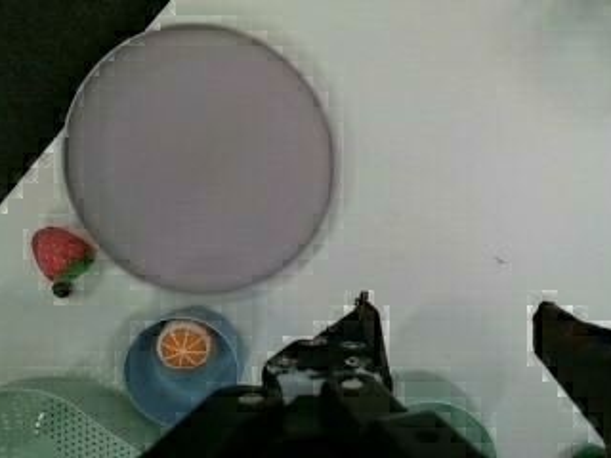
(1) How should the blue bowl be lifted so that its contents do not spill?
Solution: Grip the rim and keep it level.
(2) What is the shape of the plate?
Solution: The plate is round and flat.
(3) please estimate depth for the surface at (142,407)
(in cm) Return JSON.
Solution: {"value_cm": 48.2}
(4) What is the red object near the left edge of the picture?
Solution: A strawberry
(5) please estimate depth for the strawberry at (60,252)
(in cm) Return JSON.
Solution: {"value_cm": 49.1}
